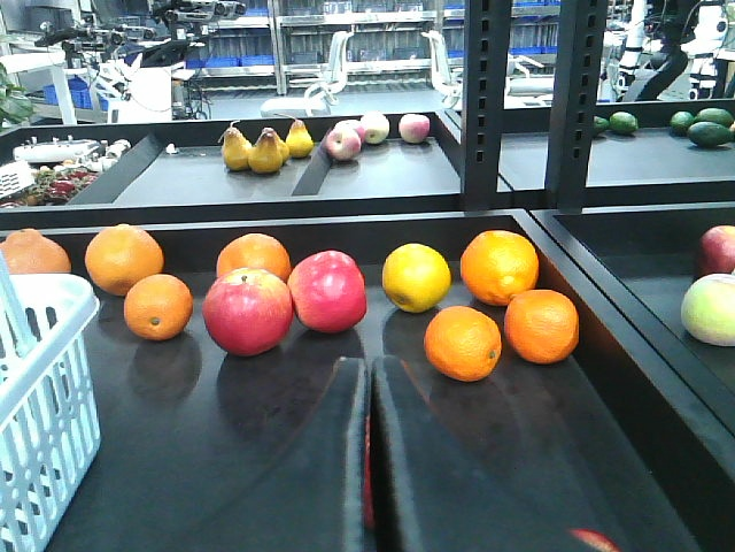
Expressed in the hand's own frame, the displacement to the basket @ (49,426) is 22 centimetres left, 18 centimetres down and 23 centimetres forward.
